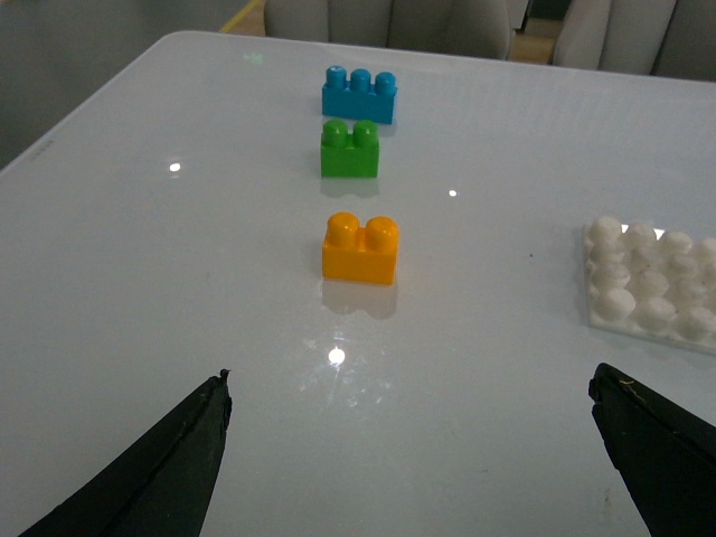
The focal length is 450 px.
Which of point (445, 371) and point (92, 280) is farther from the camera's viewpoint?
point (92, 280)

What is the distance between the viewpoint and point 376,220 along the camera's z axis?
1.201ft

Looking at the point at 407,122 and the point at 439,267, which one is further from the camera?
the point at 407,122

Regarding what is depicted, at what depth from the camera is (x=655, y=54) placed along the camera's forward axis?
889 millimetres

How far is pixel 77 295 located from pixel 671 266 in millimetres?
523

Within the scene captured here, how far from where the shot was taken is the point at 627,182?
20.71 inches

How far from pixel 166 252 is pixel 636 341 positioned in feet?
1.38

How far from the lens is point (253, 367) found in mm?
338

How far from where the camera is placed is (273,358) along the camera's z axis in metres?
0.34

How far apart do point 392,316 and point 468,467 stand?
0.432ft

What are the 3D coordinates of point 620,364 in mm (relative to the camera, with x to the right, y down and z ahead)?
(208, 71, 352)

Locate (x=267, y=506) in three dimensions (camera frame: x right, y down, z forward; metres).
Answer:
(-0.056, 0.142, 0.272)

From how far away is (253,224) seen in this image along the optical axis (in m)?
0.45

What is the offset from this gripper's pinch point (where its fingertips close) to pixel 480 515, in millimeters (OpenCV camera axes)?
(66, 127, 172)

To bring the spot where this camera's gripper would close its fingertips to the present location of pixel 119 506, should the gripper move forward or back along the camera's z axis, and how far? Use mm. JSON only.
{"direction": "back", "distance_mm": 38}

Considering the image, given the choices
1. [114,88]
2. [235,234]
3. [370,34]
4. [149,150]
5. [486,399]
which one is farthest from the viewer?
[370,34]

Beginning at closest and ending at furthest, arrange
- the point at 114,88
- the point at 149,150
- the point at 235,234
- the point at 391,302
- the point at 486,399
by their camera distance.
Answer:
the point at 486,399 < the point at 391,302 < the point at 235,234 < the point at 149,150 < the point at 114,88

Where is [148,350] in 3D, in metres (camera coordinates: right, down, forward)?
(-0.163, 0.059, 0.345)

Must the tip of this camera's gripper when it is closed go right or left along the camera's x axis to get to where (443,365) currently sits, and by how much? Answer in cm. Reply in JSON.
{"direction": "right", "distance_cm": 5.7}

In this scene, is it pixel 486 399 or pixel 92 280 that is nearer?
pixel 486 399

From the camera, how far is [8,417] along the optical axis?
11.95 inches

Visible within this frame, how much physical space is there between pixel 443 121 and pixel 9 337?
0.53 meters

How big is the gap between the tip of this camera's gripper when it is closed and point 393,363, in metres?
0.25

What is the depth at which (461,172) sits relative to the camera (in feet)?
1.72

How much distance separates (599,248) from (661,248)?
0.06m

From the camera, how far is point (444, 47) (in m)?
0.90

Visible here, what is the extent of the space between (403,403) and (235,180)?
31.3cm
